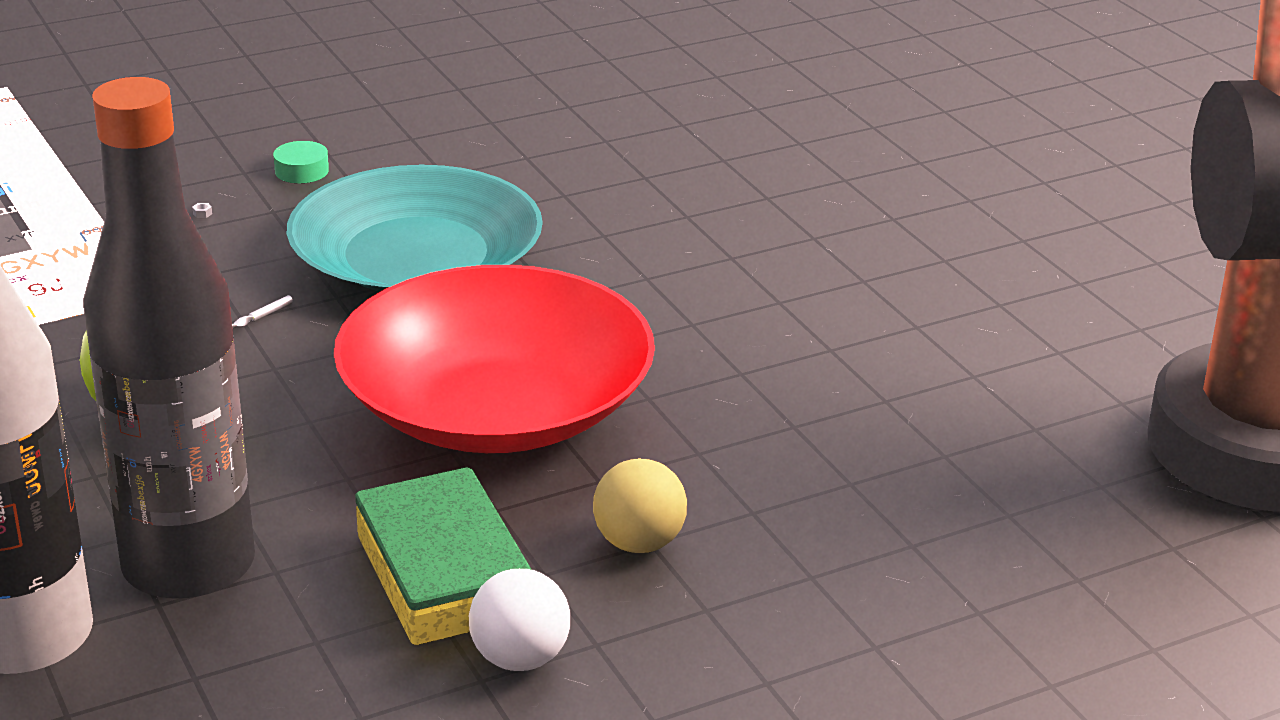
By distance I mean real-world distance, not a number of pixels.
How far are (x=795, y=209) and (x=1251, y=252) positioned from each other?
35.8 cm

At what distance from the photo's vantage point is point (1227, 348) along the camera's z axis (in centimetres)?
100.8

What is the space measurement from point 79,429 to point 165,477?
164 mm

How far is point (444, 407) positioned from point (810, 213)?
0.960ft

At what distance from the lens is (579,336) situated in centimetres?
110.8

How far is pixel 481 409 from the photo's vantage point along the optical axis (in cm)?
106.9

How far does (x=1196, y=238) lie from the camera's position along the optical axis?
1.238 meters

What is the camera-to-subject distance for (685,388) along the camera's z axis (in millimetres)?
1096

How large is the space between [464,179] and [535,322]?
0.524ft

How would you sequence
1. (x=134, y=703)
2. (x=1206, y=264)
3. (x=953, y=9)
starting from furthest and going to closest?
(x=953, y=9) > (x=1206, y=264) > (x=134, y=703)

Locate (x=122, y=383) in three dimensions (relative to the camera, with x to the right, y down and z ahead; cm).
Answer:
(-21.5, 1.0, 88.8)

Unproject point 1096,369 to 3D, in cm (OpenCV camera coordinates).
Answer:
(23.8, 0.5, 111.7)

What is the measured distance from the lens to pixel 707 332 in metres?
1.142

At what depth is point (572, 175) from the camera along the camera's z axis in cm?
129.2

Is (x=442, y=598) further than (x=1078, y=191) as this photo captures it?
No

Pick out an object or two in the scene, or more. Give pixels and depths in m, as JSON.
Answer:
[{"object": "ball", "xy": [640, 505], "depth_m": 0.953}, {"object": "bowl", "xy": [494, 356], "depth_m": 1.111}]

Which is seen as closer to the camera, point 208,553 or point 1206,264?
point 208,553

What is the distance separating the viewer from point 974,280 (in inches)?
46.98
